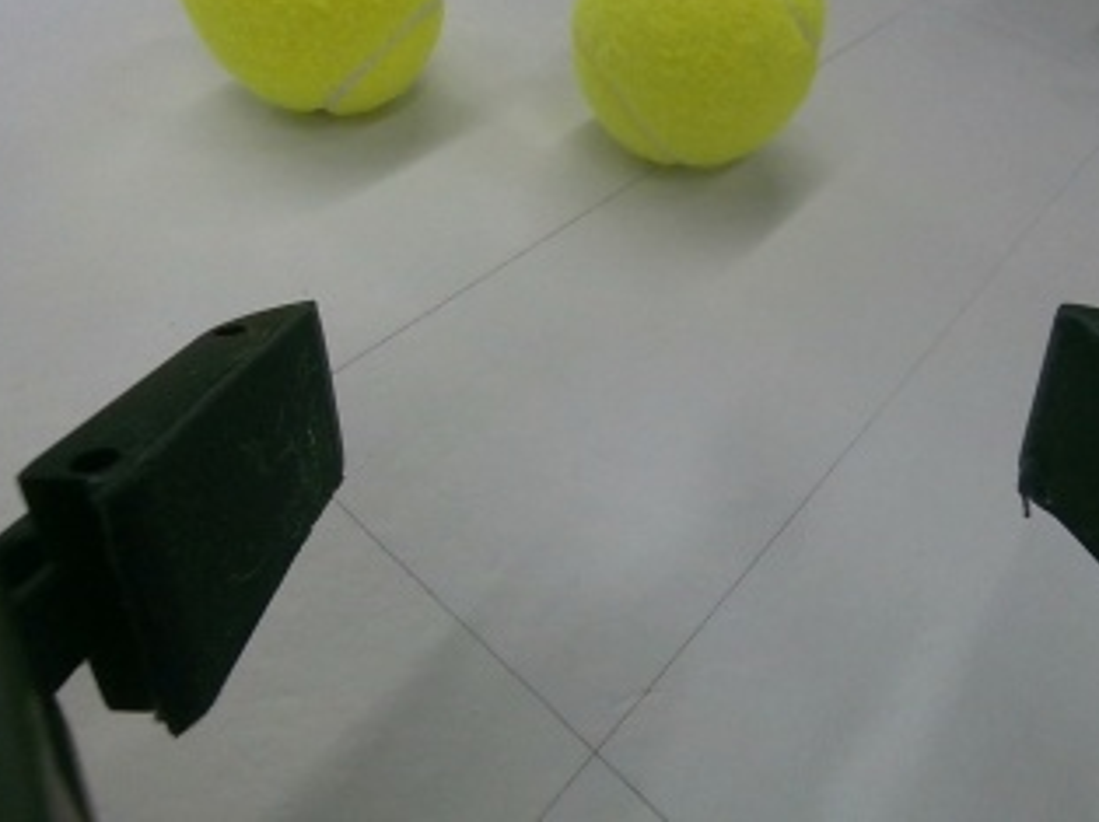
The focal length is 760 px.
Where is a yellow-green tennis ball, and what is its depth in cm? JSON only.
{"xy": [327, 43], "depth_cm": 18.4}
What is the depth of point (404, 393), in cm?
15.4
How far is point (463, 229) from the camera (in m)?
0.19
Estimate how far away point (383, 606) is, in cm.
12.6
